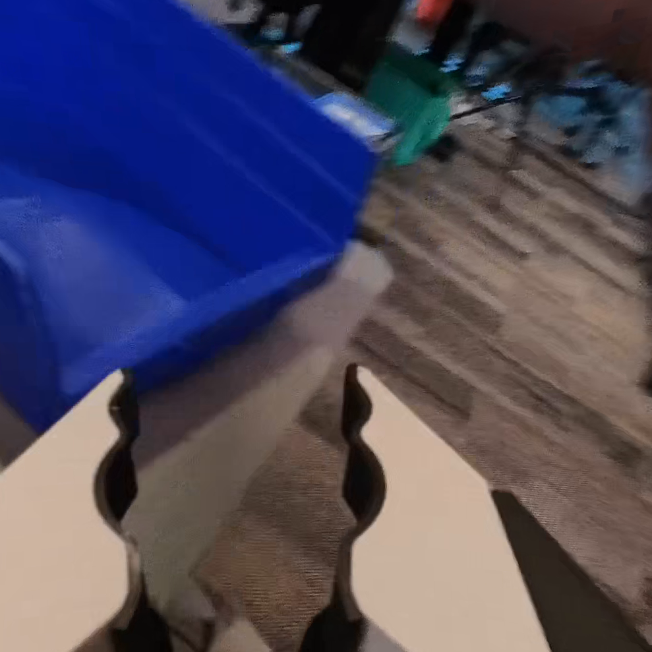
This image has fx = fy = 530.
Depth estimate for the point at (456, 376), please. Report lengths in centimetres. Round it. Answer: 153 centimetres.
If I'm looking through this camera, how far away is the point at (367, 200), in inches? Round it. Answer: 81 inches.
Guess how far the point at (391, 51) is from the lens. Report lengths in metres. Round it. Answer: 2.36 metres.
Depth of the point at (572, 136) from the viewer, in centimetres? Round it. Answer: 375 centimetres.
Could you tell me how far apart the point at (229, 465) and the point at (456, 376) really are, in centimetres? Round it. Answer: 135 centimetres.
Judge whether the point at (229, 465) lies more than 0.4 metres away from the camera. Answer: No.
